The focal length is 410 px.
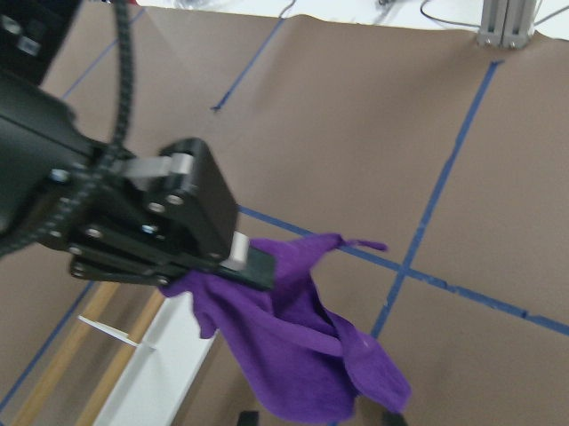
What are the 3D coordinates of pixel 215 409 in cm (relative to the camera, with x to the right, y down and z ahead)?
(-7.9, 22.3, 46.2)

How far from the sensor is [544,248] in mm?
442

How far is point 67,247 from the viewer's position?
19.8cm

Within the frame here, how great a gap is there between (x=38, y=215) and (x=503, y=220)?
0.47 m

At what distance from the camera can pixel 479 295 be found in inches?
17.28

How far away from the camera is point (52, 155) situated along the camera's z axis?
0.510ft

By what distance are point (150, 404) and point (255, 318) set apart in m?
0.32

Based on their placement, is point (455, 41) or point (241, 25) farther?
point (241, 25)

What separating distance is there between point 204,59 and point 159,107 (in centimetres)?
13.3

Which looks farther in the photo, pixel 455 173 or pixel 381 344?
pixel 455 173

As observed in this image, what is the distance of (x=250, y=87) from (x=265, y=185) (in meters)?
0.22

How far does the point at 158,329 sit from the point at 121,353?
11.8 cm

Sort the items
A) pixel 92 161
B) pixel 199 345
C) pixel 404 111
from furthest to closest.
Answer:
pixel 404 111
pixel 199 345
pixel 92 161

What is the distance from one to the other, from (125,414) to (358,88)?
21.79 inches

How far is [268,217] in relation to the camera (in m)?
0.57

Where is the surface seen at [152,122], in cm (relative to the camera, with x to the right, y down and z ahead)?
(-24.5, -16.6, 75.8)

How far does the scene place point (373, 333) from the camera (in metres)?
0.45

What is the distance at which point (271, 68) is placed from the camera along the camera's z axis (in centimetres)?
73.1

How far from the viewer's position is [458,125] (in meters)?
0.55

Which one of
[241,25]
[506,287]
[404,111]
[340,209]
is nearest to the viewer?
[506,287]

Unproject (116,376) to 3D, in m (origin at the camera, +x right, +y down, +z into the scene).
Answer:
(-0.170, 0.167, 0.415)

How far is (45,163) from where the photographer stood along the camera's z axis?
0.508ft

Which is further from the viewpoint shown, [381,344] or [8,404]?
[8,404]
